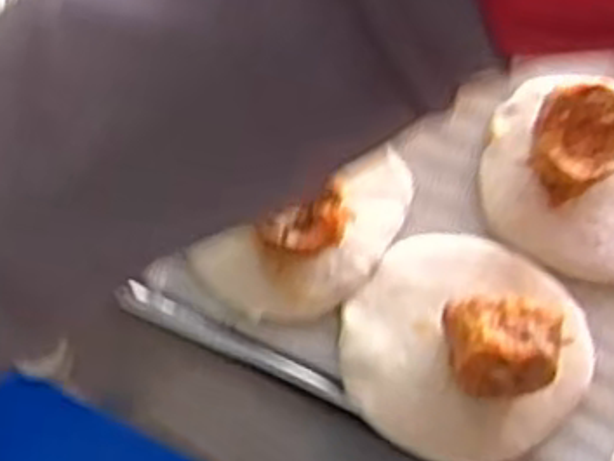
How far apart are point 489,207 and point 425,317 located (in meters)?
0.058

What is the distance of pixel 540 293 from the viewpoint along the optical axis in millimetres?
469

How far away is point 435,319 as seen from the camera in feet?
1.494

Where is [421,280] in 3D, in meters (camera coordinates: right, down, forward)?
(0.047, 0.022, 0.462)

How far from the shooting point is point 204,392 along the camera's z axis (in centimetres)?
49.8

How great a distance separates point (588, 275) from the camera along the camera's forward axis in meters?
0.475

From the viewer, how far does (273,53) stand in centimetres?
27.9

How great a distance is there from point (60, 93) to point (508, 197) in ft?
0.826

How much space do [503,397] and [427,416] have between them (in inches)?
1.22

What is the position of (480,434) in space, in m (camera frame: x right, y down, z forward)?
(0.069, 0.083, 0.445)

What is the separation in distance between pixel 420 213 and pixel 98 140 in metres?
0.220

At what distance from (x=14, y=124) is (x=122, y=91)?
0.096 ft

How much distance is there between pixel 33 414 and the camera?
478 mm

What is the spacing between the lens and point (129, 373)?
1.613 feet

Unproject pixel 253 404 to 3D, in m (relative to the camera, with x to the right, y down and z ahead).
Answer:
(-0.025, 0.081, 0.502)

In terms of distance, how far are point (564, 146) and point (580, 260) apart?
5.0 centimetres

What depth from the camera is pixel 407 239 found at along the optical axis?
1.534ft

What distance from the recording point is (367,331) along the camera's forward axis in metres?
0.453
